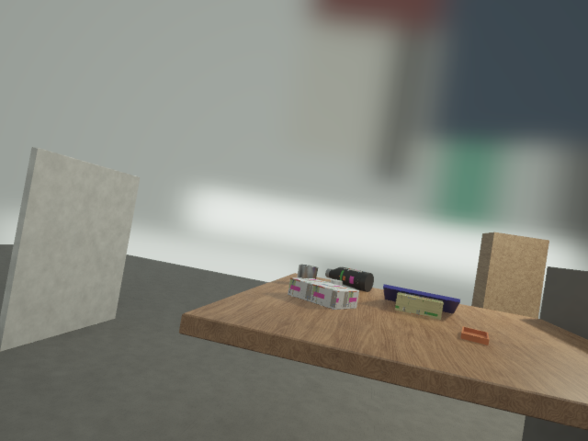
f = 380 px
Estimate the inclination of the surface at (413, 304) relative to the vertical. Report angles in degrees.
approximately 0 degrees

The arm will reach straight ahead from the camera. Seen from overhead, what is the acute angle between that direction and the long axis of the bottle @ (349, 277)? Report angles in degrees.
approximately 51 degrees

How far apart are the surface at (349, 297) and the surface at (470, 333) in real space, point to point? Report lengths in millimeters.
approximately 241 millimetres

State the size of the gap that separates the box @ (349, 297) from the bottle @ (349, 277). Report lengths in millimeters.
approximately 259 millimetres

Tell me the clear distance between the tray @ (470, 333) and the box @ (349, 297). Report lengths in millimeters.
approximately 211 millimetres

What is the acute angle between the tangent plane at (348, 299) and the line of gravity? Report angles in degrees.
approximately 0 degrees

